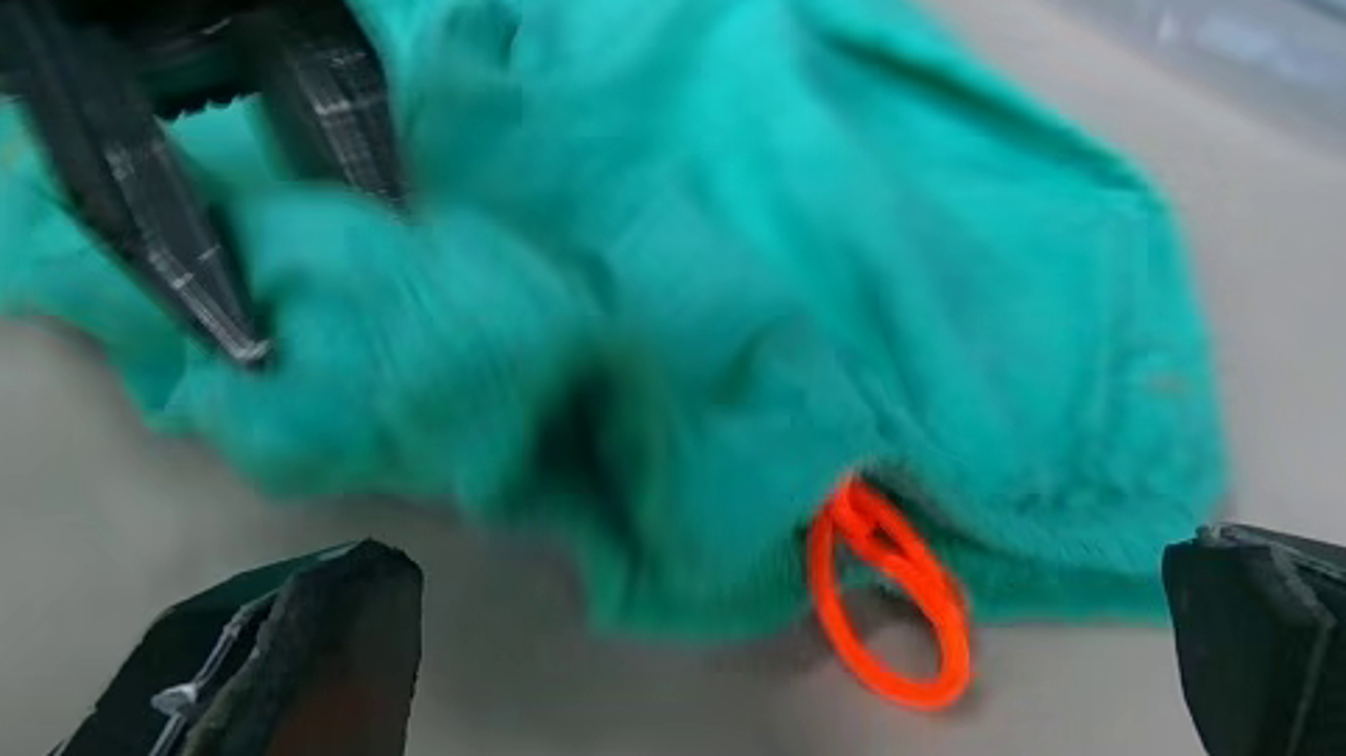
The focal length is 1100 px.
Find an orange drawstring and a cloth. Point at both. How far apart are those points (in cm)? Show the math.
Orange drawstring: at (858, 517), depth ≈ 22.6 cm
Cloth: at (710, 210), depth ≈ 30.6 cm
Offset in the image plane ≈ 8.6 cm
Depth offset = 30.6 - 22.6 = 8.0 cm
Straight-line distance = √(offset in the image plane² + depth offset²) = √(8.6² + 8.0²) = 11.7 cm
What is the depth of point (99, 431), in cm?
24.7
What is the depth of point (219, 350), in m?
0.152
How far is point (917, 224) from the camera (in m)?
0.318
